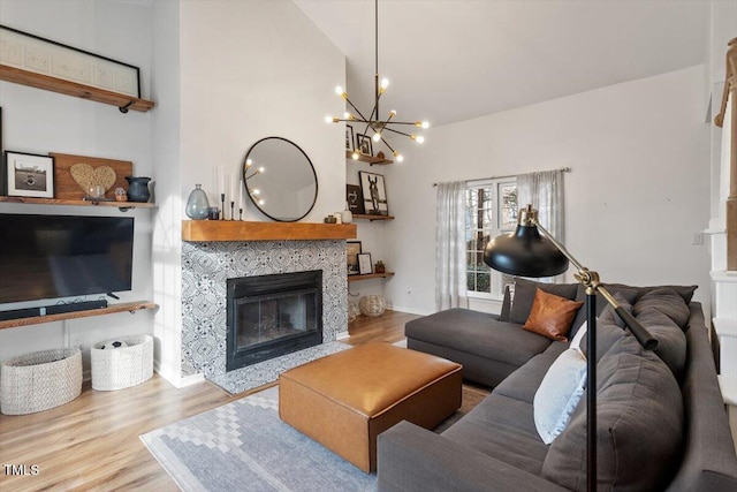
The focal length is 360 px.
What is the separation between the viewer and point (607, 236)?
418 cm

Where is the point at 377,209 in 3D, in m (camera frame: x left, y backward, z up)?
(-0.14, -6.01, 0.61)

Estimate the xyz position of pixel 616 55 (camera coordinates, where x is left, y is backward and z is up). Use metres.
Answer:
(-2.56, -3.72, 1.96)

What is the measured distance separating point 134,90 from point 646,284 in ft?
18.3

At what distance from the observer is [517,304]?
139 inches

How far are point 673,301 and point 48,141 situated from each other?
16.2 ft

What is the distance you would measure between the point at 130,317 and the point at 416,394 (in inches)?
112

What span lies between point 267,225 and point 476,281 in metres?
3.22

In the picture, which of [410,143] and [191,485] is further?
[410,143]

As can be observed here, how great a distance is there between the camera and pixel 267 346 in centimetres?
372

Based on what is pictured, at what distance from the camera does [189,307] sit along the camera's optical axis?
315cm

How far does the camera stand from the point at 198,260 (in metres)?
3.21

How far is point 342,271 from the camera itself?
4.54 meters

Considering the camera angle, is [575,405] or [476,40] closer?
[575,405]

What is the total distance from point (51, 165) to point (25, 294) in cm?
104

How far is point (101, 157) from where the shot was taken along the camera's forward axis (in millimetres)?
3242

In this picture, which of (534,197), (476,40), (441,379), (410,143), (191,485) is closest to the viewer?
(191,485)

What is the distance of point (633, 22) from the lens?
3355mm

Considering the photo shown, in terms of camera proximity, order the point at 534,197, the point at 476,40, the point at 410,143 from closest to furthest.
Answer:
1. the point at 476,40
2. the point at 534,197
3. the point at 410,143

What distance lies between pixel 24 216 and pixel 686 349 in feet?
14.1

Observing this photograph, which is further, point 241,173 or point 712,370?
point 241,173

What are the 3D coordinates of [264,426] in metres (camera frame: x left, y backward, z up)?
(0.69, -2.40, -1.20)

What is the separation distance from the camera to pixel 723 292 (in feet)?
3.78
